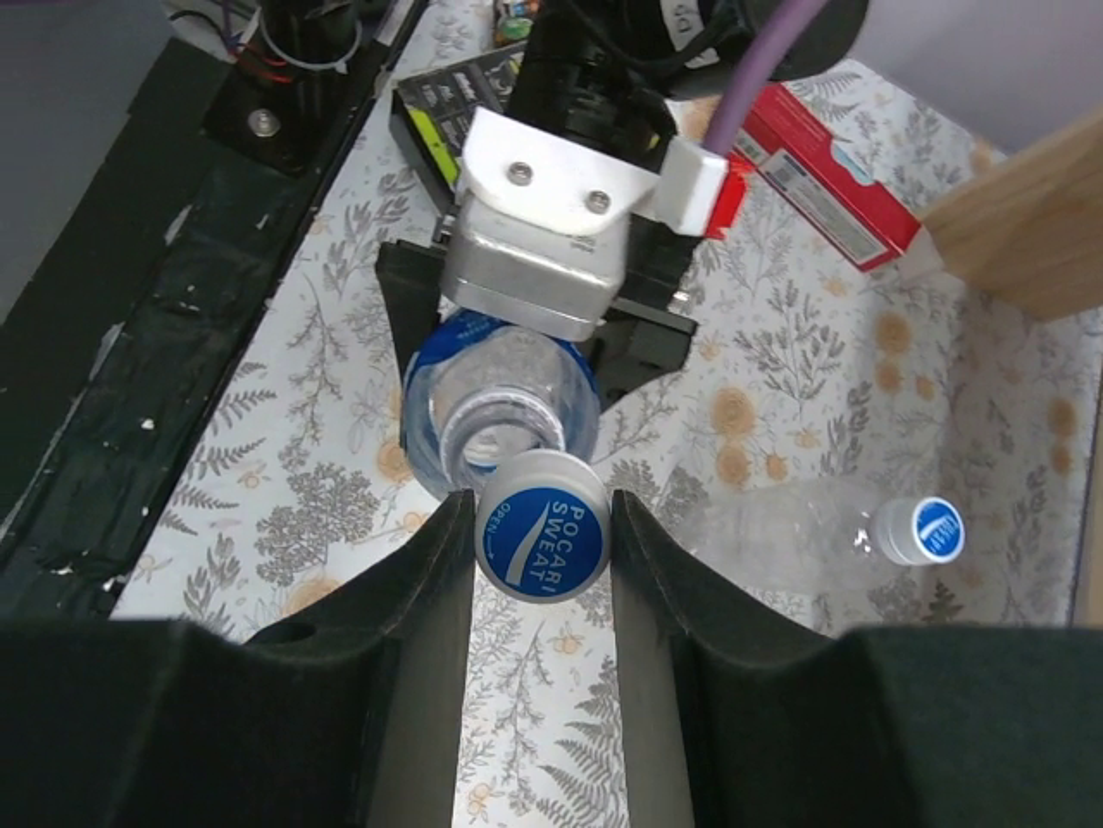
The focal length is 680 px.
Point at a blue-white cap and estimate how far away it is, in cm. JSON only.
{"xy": [542, 521], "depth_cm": 13.8}
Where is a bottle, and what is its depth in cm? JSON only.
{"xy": [495, 388], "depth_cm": 17.0}
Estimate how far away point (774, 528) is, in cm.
37.2
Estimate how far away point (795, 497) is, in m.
0.364
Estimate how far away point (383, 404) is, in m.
0.449
